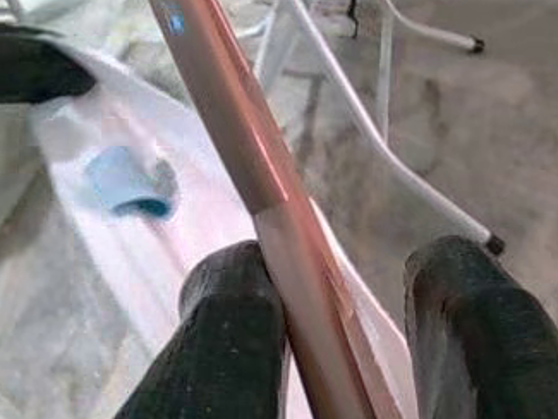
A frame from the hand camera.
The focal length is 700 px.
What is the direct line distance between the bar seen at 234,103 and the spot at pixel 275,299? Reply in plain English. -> Somewhere around 2.7 centimetres.
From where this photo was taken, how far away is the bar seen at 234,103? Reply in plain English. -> Around 9.2 centimetres.
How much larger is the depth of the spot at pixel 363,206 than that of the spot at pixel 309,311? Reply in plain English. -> The gap is 111.9 centimetres.
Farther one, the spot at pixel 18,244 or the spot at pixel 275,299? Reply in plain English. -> The spot at pixel 18,244.
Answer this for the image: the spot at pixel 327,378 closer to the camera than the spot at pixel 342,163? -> Yes.
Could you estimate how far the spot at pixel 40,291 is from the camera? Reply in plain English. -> It's 113.0 centimetres away.
